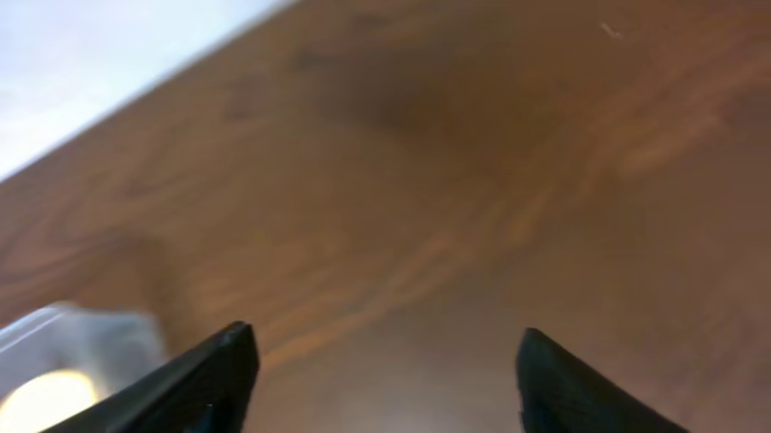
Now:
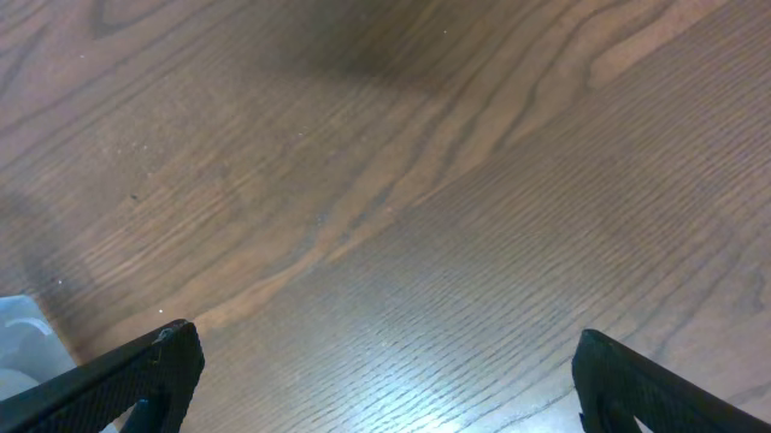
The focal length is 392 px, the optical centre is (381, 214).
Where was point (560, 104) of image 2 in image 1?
[589, 192]
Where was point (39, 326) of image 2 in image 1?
[150, 344]
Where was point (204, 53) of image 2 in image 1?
[308, 139]
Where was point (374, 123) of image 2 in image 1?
[437, 199]
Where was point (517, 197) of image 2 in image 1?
[553, 265]
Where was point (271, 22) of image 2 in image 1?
[362, 119]
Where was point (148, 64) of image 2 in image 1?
[266, 145]
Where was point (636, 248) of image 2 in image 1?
[659, 315]
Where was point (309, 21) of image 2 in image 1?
[391, 120]
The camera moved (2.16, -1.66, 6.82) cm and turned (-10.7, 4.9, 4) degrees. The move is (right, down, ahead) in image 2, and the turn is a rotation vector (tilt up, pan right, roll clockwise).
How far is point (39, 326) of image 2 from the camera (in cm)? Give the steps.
Match in image 1: (150, 344)
Lens distortion: small
Without the rotation = (150, 344) rotated by (10.7, -4.9, -4) degrees = (122, 288)
Shift in x = 122 - 39 = 83 px
Pixels from centre = 122 - 381 = -259 px
Depth = (focal length * move right - pixels from centre * move ahead) / shift = (392 * 2.16 - (-259) * 6.82) / 83 = (846.72 - (-1766.38)) / 83 = 2613.1 / 83 = 31.5 cm
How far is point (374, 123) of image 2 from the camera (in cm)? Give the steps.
Match in image 1: (437, 199)
Lens distortion: small
Without the rotation = (437, 199) rotated by (10.7, -4.9, -4) degrees = (400, 122)
Shift in x = 400 - 374 = 26 px
Pixels from centre = 400 - 381 = 19 px
Depth = (focal length * move right - pixels from centre * move ahead) / shift = (392 * 2.16 - 19 * 6.82) / 26 = (846.72 - 129.58) / 26 = 717.14 / 26 = 27.6 cm
